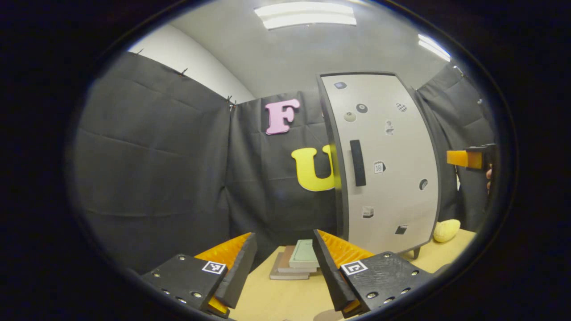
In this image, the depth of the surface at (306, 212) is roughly 85.1 centimetres.
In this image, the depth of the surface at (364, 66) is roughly 176.1 centimetres.
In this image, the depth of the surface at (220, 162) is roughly 102.7 centimetres.
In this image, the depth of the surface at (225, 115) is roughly 119.1 centimetres.
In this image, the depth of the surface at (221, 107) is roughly 115.2 centimetres.
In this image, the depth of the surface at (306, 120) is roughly 104.5 centimetres.
